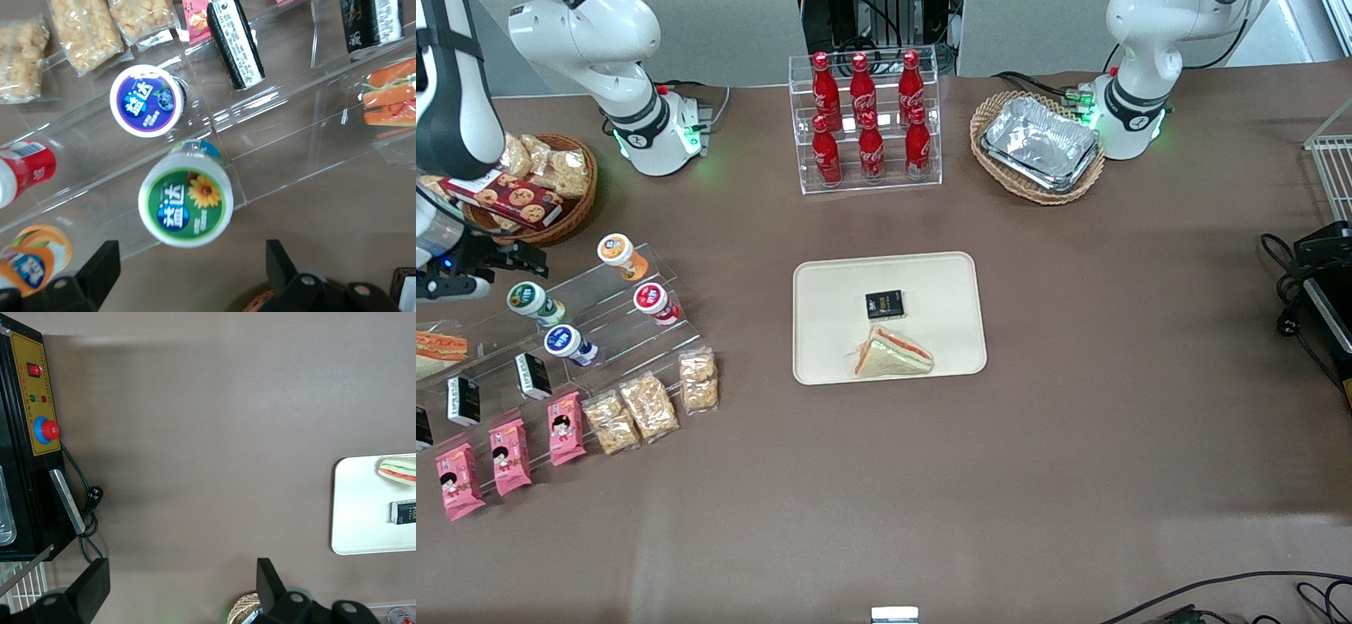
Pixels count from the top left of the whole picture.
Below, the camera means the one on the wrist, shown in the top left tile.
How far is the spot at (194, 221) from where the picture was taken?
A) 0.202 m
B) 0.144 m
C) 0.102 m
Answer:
B
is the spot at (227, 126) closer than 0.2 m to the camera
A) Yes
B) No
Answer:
B
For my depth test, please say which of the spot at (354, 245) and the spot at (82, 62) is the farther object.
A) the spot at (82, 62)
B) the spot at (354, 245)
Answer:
B
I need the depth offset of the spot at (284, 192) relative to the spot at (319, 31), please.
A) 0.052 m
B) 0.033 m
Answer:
A
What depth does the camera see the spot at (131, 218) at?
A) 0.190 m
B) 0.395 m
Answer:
B
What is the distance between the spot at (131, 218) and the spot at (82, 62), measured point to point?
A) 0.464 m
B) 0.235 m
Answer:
B
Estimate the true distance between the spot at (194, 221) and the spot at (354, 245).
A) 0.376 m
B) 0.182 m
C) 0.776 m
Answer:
A
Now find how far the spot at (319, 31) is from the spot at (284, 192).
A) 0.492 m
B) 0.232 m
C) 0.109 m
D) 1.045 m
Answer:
B
